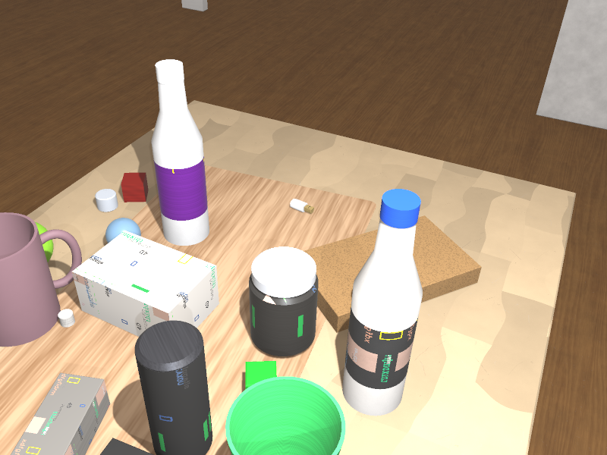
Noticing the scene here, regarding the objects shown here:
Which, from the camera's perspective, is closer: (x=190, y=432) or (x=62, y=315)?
(x=190, y=432)

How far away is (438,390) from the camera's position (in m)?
0.61

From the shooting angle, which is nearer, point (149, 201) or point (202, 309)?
point (202, 309)

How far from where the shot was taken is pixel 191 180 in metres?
0.73

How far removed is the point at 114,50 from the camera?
313.3 centimetres

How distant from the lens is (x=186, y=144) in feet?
2.31

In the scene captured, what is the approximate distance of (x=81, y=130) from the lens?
8.017 feet

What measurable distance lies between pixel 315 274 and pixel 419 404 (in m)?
0.16

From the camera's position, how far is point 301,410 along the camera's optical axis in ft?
1.65

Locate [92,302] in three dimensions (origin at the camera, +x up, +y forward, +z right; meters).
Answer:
(-0.081, 0.665, -0.229)

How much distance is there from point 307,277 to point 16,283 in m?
0.29

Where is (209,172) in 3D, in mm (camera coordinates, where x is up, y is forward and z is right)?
(84, 931, -144)

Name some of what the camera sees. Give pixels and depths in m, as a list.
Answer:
- mug (29, 279): 0.613 m
- plug (301, 206): 0.847 m

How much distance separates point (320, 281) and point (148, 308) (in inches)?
7.68

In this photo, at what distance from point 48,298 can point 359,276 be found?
34.5cm

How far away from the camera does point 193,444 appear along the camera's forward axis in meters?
0.52

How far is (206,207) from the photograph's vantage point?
2.555 ft

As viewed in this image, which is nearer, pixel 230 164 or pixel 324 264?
pixel 324 264
